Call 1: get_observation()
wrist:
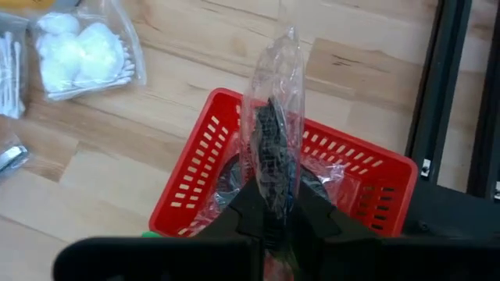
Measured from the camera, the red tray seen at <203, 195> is 0.207m away.
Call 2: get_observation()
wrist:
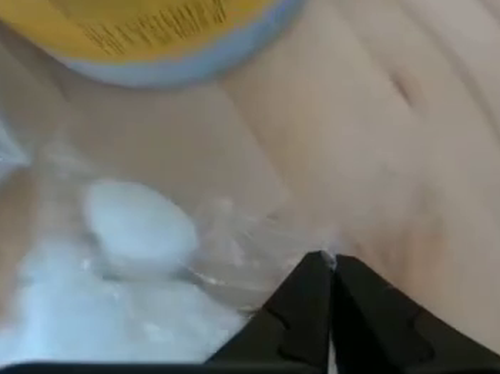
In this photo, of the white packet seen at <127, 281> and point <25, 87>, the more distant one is point <25, 87>.
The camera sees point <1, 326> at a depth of 0.145m.
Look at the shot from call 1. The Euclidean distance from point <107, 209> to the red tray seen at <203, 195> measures 0.096m.
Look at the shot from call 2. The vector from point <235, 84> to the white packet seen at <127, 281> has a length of 0.067m.
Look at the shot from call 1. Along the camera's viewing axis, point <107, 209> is 0.230m out.
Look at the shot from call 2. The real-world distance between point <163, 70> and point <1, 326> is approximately 0.091m.
